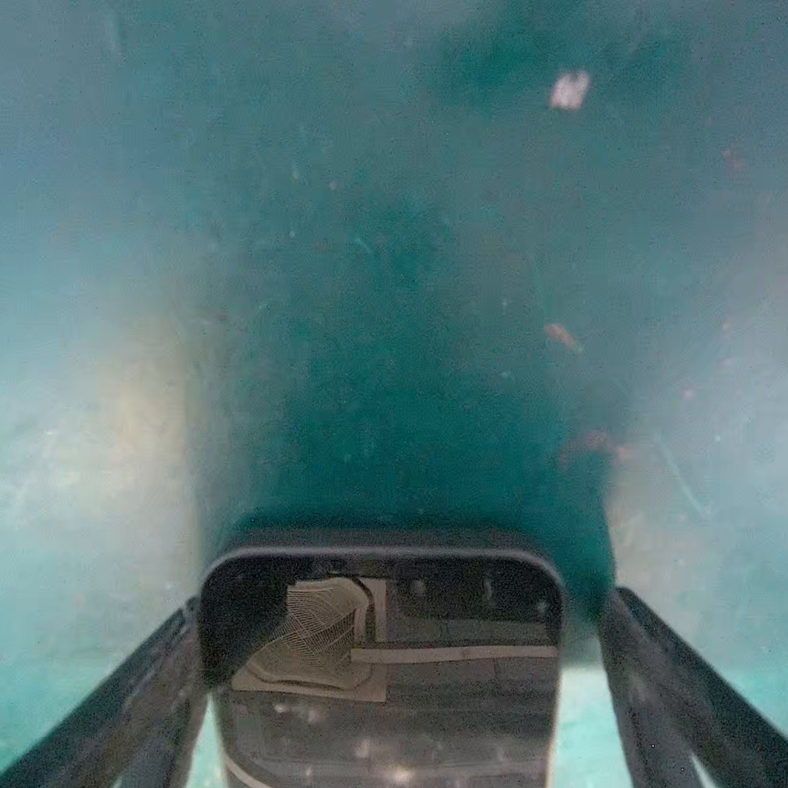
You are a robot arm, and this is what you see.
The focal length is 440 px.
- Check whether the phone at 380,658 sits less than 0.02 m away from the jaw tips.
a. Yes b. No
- a
